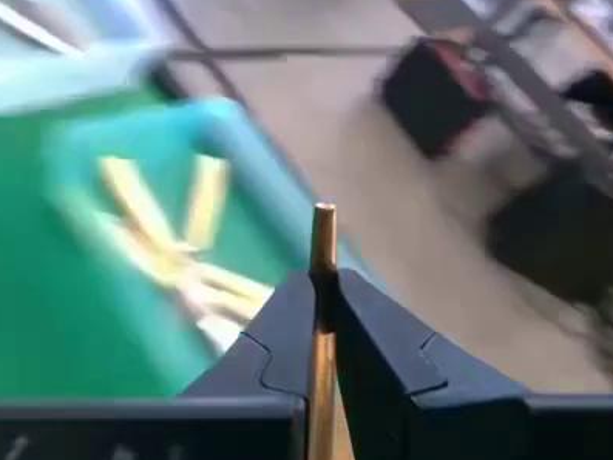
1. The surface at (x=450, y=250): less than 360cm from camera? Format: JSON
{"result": true}
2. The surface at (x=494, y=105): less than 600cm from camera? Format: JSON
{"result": true}
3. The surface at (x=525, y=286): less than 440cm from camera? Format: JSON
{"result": true}
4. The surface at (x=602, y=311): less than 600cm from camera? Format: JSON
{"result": true}
